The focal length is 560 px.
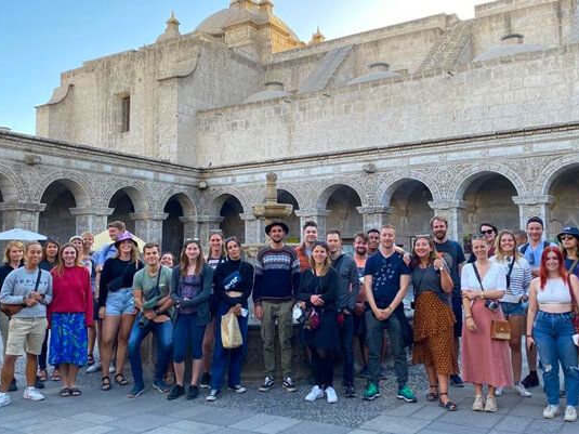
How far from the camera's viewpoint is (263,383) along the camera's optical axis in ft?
18.0

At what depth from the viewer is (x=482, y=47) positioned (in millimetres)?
20439

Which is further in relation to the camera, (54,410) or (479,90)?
(479,90)

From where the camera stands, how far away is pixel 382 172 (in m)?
15.5

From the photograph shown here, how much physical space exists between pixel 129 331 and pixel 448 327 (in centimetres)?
311

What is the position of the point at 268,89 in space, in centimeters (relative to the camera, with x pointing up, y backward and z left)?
(534, -2328, 85)

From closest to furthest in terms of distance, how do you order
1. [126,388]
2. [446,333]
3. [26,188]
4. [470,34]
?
1. [446,333]
2. [126,388]
3. [26,188]
4. [470,34]

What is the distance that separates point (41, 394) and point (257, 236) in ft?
41.1

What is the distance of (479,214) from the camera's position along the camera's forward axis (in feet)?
53.8

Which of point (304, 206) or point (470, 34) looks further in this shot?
point (470, 34)

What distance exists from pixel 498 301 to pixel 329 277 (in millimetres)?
1441

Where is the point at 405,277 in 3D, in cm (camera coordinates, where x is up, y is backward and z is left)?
(-53, -480, -101)

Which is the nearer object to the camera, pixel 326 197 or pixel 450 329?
pixel 450 329

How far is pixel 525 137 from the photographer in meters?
13.3

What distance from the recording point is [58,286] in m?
5.30

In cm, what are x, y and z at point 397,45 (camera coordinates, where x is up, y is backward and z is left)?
(706, -2274, -447)

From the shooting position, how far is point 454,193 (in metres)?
14.2

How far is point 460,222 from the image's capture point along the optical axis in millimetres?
14463

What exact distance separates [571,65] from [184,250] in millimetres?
14345

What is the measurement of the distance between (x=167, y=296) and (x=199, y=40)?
18812 millimetres

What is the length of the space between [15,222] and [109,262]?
9707mm

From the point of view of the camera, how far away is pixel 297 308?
21.5 feet

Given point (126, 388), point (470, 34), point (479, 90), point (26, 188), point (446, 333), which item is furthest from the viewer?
point (470, 34)
